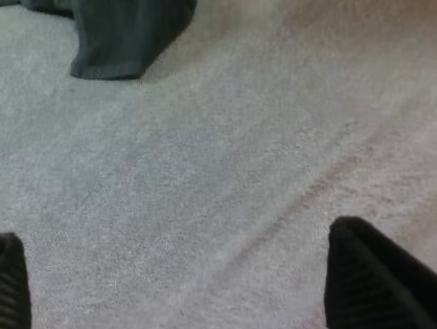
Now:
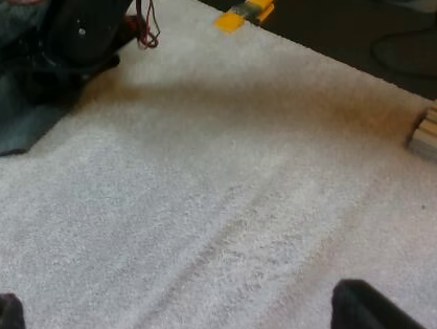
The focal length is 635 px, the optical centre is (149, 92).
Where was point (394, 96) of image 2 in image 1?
out of view
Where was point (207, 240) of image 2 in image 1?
[318, 174]
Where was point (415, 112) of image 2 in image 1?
out of view
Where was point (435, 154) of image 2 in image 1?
out of view
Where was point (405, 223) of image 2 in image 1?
out of view
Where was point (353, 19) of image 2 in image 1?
out of view
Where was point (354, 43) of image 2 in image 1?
out of view
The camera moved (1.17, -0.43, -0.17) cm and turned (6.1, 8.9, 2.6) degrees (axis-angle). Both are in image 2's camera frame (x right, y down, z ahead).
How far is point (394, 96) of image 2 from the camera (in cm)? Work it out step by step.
In image 1: out of view, so can't triangulate
Estimated depth ≈ 63.6 cm
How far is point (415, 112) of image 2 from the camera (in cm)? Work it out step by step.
In image 1: out of view, so can't triangulate
Estimated depth ≈ 61.9 cm
